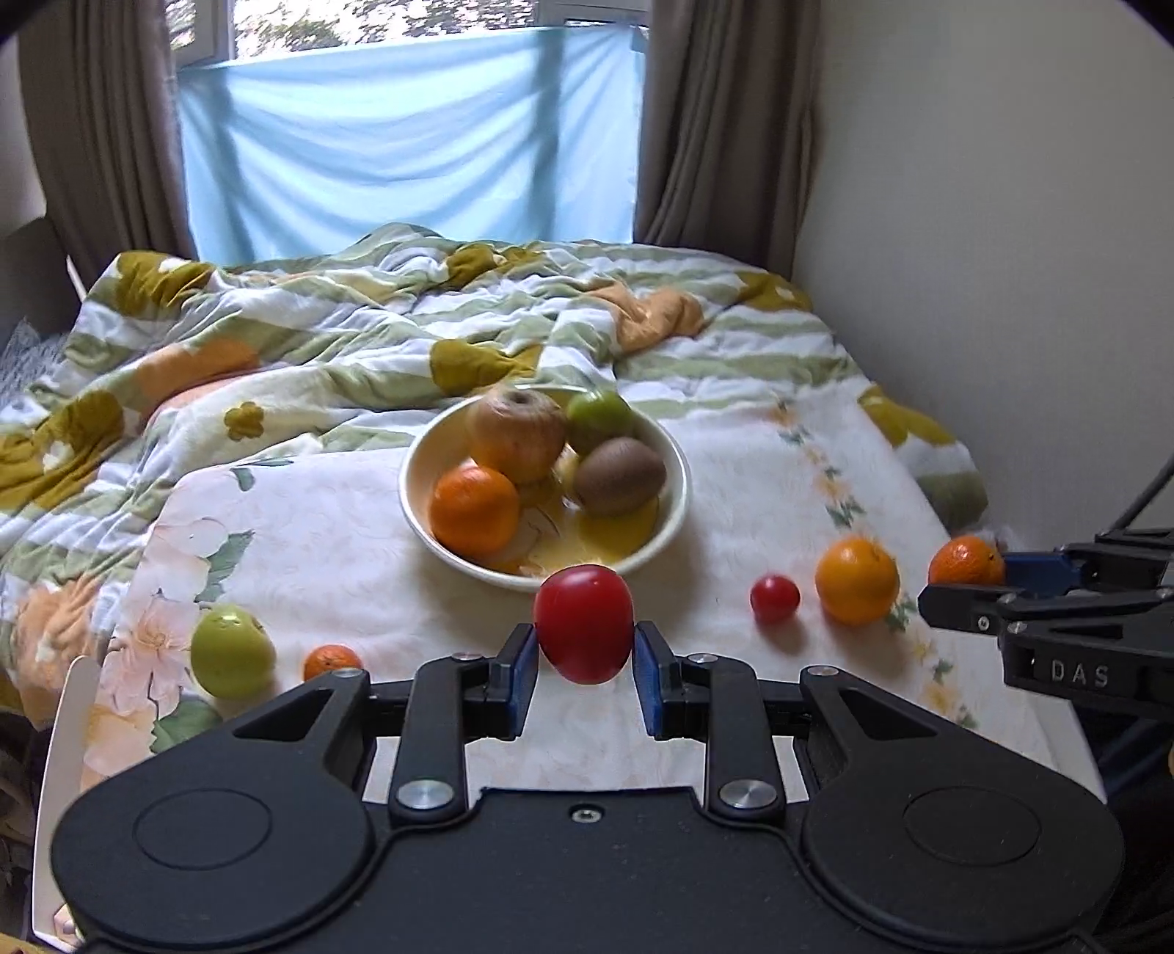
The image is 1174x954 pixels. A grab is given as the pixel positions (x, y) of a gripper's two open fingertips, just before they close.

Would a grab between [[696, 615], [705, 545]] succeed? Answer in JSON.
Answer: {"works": false, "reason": "misses"}

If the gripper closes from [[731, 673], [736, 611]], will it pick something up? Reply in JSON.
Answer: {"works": false, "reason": "misses"}

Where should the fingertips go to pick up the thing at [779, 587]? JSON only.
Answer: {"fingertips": [[750, 569], [775, 644]]}

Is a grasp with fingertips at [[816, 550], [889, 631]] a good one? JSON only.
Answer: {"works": true}

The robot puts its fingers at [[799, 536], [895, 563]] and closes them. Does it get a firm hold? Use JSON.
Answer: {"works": false, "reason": "slips"}

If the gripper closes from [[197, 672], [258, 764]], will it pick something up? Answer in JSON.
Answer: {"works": false, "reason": "slips"}

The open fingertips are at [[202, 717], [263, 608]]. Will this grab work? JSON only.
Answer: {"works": true}

